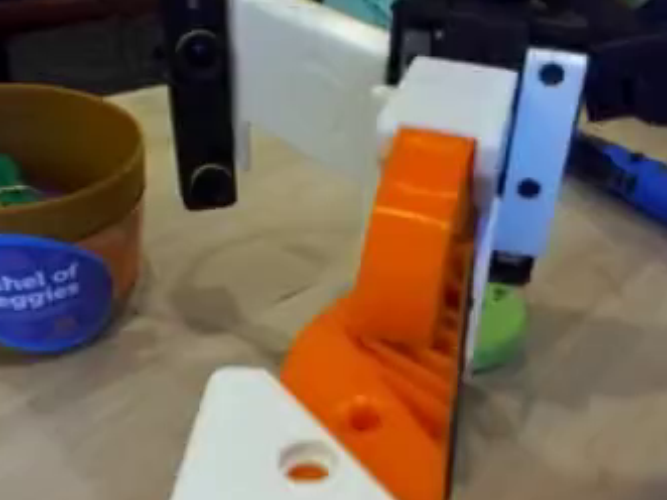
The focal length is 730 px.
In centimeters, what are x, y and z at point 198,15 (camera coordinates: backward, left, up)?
(-28.1, 4.9, 8.6)

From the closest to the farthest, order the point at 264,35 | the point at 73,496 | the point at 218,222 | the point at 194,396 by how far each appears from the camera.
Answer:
the point at 264,35 < the point at 73,496 < the point at 194,396 < the point at 218,222

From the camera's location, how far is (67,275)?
13.85 inches

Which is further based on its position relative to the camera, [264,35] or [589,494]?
[589,494]

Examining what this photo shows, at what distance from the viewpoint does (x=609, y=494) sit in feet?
1.128

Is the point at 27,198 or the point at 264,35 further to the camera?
the point at 27,198

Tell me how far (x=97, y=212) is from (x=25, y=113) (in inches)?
4.07

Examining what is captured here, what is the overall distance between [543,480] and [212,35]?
0.251 m

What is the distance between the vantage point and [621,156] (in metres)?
0.590

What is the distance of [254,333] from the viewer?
42.0cm

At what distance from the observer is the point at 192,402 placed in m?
0.373

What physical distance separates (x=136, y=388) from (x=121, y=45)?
84.69 inches

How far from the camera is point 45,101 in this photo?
1.354 feet

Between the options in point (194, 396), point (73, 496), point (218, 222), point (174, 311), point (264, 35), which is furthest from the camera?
point (218, 222)

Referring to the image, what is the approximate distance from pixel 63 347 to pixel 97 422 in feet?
0.157

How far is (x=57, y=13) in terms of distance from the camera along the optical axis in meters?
1.073

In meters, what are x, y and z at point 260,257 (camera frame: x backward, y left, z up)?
(-0.484, 0.046, -0.005)

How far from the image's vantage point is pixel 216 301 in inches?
17.37

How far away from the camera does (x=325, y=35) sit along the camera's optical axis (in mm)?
268

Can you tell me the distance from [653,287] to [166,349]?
33.2 cm

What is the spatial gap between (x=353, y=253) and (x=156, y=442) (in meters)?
0.200

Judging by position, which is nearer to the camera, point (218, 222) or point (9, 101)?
point (9, 101)

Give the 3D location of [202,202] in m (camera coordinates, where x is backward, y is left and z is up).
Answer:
(-0.324, 0.056, 0.020)
